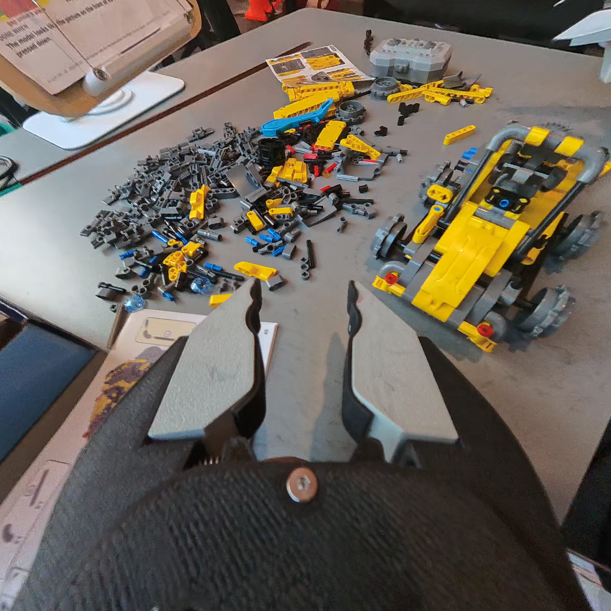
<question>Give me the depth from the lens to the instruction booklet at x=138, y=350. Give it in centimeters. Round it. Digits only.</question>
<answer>20</answer>
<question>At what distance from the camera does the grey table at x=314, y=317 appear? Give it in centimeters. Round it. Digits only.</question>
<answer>20</answer>
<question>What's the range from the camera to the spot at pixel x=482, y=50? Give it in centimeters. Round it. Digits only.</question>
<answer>41</answer>
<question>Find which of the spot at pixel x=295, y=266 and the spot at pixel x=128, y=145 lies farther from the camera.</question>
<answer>spot at pixel x=128, y=145</answer>
